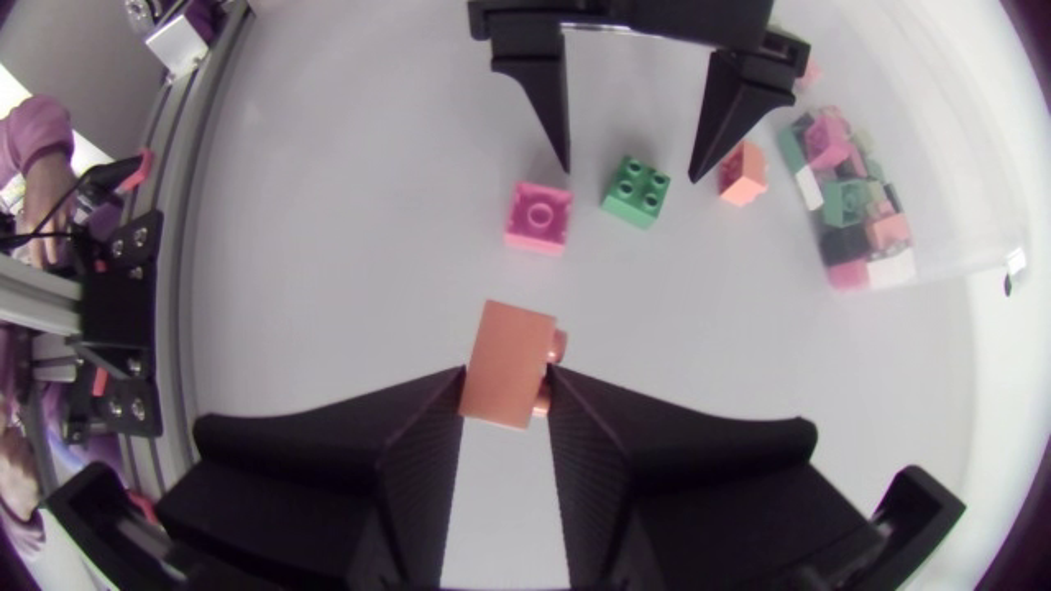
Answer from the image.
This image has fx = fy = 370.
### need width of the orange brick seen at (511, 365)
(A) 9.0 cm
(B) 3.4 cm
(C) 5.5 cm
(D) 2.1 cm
D

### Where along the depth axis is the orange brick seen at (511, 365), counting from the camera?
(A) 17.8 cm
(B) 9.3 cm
B

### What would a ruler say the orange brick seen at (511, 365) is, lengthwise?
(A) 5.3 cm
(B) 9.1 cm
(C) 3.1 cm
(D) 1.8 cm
C

